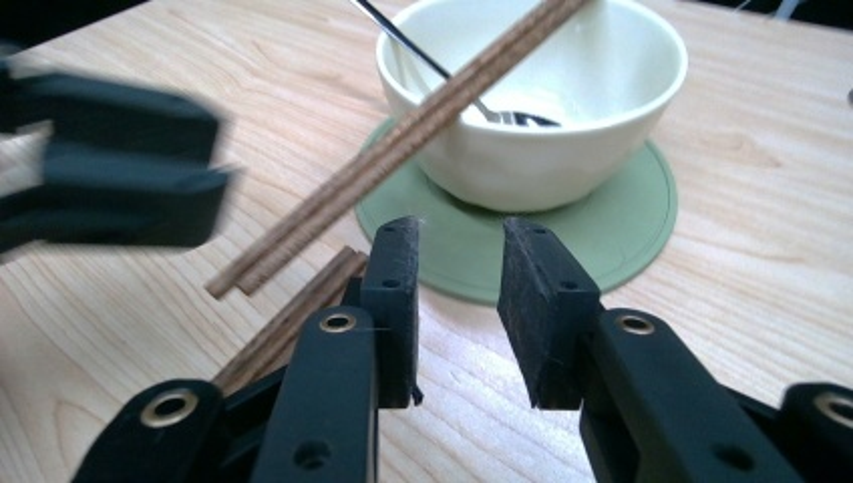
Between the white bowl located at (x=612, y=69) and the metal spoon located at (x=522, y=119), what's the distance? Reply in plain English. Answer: As the crow flies, the white bowl located at (x=612, y=69) to the metal spoon located at (x=522, y=119) is 4.8 cm.
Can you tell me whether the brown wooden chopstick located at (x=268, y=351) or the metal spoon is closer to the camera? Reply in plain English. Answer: Between the brown wooden chopstick located at (x=268, y=351) and the metal spoon, the one more in the foreground is the brown wooden chopstick.
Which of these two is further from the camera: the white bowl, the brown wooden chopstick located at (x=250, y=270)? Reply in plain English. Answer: As for the white bowl and the brown wooden chopstick located at (x=250, y=270), the farther away is the white bowl.
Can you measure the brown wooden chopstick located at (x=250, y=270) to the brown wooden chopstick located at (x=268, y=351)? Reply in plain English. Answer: The estimated distance from the brown wooden chopstick located at (x=268, y=351) to the brown wooden chopstick located at (x=250, y=270) is 7.2 cm.
